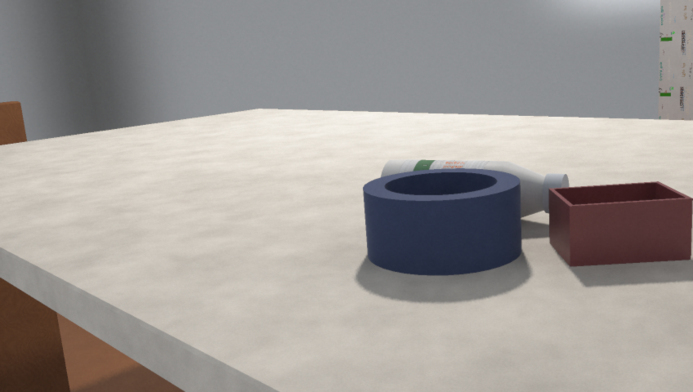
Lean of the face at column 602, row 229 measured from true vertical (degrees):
0
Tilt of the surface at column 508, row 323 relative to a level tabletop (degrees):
0
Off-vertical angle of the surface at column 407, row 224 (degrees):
0
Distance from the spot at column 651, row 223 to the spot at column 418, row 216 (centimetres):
14
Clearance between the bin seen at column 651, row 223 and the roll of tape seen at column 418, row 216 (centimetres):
2
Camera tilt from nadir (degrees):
78
